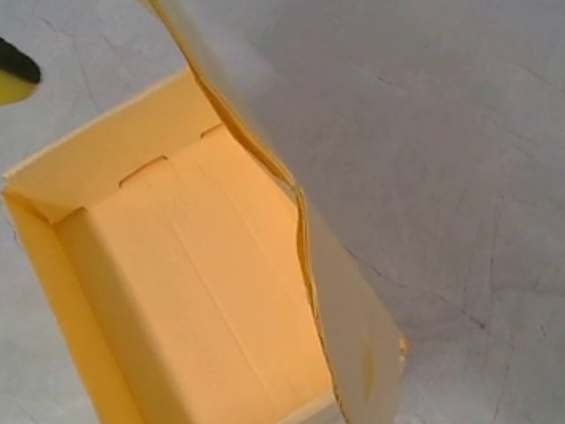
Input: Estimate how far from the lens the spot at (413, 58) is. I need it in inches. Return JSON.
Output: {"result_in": 12.2}
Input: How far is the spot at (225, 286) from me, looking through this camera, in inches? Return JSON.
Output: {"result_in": 10.8}
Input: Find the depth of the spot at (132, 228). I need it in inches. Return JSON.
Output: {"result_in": 11.6}
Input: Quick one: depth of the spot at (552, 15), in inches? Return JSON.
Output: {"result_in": 12.0}
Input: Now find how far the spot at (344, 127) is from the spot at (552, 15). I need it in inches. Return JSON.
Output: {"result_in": 4.5}
